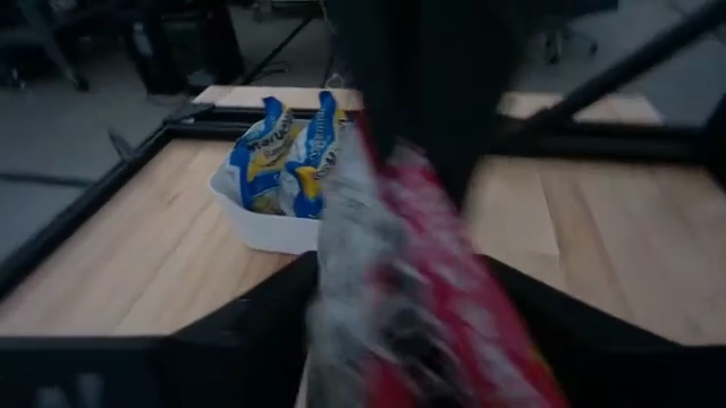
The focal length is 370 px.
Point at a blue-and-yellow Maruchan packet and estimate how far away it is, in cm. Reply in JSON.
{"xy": [313, 152], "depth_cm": 33.6}
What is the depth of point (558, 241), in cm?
37.2
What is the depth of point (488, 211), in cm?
41.3
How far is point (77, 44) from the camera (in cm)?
364.3
